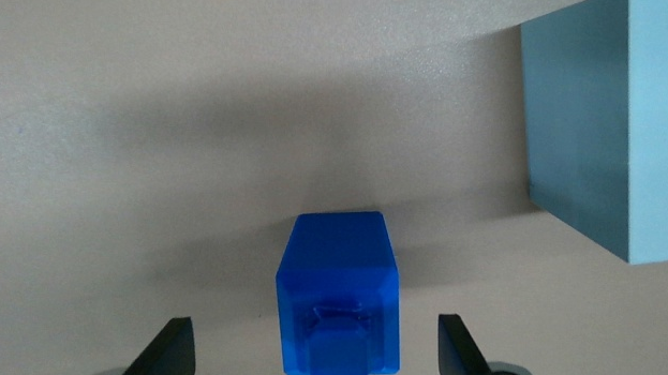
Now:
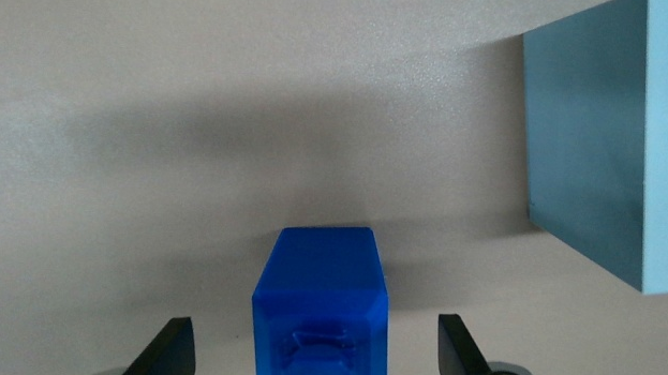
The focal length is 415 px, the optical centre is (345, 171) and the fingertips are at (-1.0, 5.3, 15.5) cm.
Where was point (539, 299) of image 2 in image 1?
[541, 274]
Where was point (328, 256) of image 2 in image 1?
[342, 239]
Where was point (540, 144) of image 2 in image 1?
[538, 128]
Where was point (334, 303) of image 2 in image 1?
[350, 280]
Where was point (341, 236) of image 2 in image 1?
[353, 220]
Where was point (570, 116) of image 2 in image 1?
[565, 101]
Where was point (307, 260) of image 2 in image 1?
[323, 243]
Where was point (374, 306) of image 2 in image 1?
[386, 283]
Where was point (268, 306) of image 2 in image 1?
[290, 285]
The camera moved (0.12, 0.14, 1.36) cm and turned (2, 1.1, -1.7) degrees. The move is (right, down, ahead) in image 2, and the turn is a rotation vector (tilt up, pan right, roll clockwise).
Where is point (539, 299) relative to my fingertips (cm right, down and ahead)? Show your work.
Same point in image 1: (541, 274)
Lens distortion: small
Without the rotation = (541, 274) rotated by (-2, -1.1, 1.7) degrees = (530, 294)
Disparity in x = 530 - 539 = -9 px, too small to triangulate
Depth ≈ 21.1 cm
Right of the camera ≈ 10.0 cm
Down from the camera ≈ 6.6 cm
Offset = (right, down, depth) - fingertips = (10.0, 6.6, 21.1) - (-1.0, 5.3, 15.5) = (11.0, 1.3, 5.6) cm
Would the fingertips close on that exact spot? no
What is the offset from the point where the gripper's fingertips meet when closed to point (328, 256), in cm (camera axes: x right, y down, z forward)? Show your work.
Same point in image 1: (342, 239)
Lens distortion: small
Without the rotation = (342, 239) rotated by (-2, -1.1, 1.7) degrees = (332, 254)
Disparity in x = 332 - 328 = 4 px, too small to triangulate
Depth ≈ 16.9 cm
Right of the camera = (x - centre x) × depth / focal length = (328 - 345) × 16.9 / 415 = -0.7 cm
Down from the camera = (y - centre y) × depth / focal length = (256 - 171) × 16.9 / 415 = 3.5 cm
Offset = (right, down, depth) - fingertips = (-0.7, 3.5, 16.9) - (-1.0, 5.3, 15.5) = (0.3, -1.8, 1.4) cm
Would the fingertips close on that exact spot? no
